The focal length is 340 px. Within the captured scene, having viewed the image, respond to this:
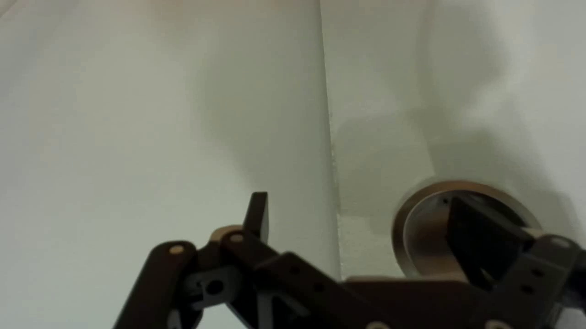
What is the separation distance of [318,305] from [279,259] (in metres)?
0.022

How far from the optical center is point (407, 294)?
9.0 centimetres

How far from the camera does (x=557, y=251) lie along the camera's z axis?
4.36 inches

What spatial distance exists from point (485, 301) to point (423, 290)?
0.057 feet

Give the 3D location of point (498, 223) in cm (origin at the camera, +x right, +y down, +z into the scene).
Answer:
(7.6, 2.1, 12.5)

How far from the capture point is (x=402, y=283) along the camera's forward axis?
9.4 cm

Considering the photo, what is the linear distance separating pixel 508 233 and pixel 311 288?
80mm

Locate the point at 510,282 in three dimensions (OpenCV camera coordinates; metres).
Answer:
(0.055, 0.030, 0.086)

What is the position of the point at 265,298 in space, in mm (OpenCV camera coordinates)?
(-8, 38, 95)

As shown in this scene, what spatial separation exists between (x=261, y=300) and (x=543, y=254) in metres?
0.087

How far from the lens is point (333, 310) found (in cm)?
7.4

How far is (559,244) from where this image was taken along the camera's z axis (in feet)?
0.379

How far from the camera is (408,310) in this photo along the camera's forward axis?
3.32 inches

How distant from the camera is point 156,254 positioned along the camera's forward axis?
0.106m

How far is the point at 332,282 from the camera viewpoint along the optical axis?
0.087 m

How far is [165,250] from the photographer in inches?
4.19

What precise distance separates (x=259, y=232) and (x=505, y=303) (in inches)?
3.14
